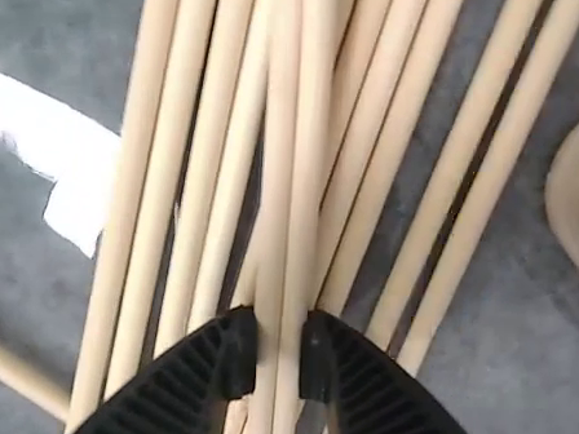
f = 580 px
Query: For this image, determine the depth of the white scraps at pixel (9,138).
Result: about 0.119 m
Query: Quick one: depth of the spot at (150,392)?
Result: about 0.099 m
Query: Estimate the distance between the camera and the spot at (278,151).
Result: about 0.109 m
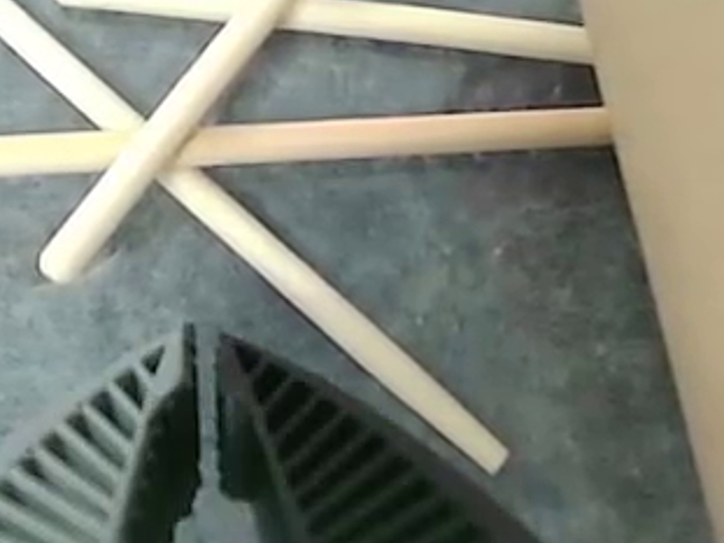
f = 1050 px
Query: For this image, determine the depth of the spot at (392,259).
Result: about 0.157 m
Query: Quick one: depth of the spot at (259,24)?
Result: about 0.158 m
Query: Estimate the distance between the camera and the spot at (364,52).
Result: about 0.163 m
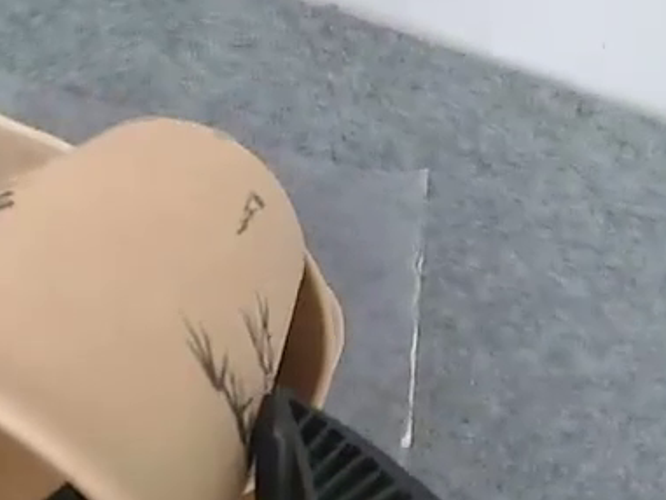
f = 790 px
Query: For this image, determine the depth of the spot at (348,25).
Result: about 0.447 m
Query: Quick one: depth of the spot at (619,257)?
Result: about 0.461 m
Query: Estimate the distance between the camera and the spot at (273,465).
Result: about 0.117 m
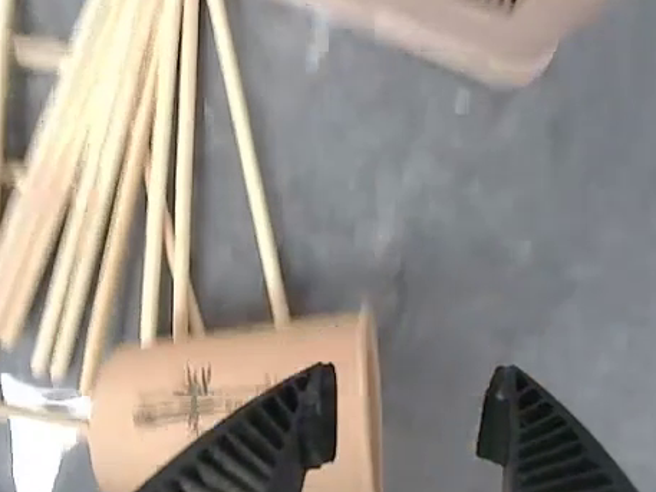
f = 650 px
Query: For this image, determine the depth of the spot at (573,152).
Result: about 0.259 m
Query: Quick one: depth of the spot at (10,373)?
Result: about 0.267 m
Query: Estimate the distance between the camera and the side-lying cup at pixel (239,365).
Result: about 0.210 m
